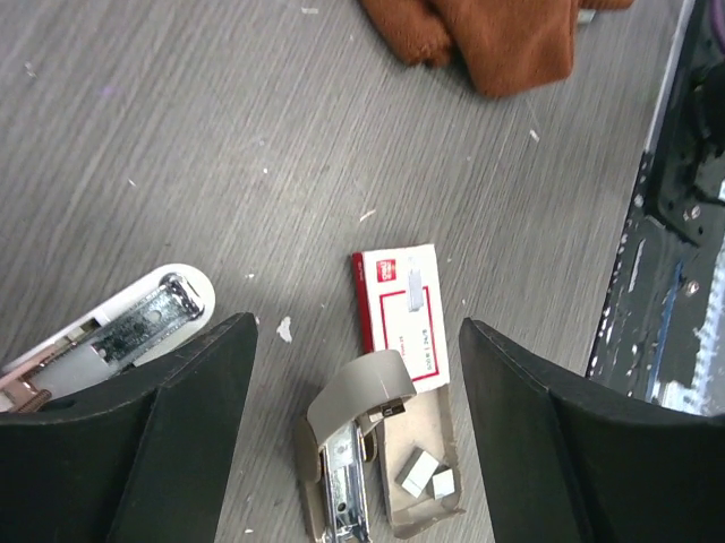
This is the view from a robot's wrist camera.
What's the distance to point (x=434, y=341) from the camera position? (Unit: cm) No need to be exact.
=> 21
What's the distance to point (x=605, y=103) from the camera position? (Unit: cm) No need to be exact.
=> 29
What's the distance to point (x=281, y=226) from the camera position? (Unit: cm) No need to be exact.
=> 19
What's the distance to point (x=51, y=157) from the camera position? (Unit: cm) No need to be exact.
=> 15
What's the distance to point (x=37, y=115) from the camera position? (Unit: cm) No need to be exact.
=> 15
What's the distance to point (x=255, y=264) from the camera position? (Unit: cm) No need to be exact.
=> 18
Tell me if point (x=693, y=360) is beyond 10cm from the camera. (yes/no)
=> Yes
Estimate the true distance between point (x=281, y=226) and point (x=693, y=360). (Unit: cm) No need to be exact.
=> 32
